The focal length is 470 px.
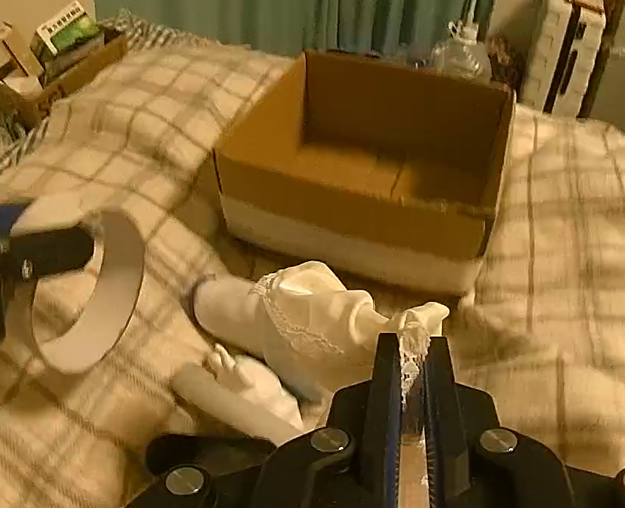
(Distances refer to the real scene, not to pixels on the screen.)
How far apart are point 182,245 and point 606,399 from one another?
31.9 cm

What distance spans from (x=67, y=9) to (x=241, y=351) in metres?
0.632

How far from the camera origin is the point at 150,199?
1.274 ft

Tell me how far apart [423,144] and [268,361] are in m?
0.290

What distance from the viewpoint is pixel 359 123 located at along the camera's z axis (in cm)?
48.2

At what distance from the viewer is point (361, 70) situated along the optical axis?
0.436 m

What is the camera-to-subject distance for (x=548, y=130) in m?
0.512

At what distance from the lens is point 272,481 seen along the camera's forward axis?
0.067m

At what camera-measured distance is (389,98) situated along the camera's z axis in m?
0.447

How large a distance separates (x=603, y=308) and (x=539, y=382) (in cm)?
12.1

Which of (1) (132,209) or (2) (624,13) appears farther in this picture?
(2) (624,13)

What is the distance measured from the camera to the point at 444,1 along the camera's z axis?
2.047 metres

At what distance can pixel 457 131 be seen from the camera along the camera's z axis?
445 millimetres

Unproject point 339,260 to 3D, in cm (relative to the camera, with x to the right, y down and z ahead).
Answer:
(2.1, 0.5, 37.0)

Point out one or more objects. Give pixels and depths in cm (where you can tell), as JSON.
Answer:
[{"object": "open cardboard box", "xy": [365, 204], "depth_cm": 31.7}, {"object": "white garment", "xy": [312, 317]}, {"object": "white tape roll", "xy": [97, 294]}, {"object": "bed", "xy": [584, 250], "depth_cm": 35.3}]

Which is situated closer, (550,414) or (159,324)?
(550,414)

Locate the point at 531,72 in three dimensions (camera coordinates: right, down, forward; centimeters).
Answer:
(90.1, -77.3, 170.4)

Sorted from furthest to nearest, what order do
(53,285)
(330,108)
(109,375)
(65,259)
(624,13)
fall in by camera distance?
1. (624,13)
2. (330,108)
3. (53,285)
4. (109,375)
5. (65,259)
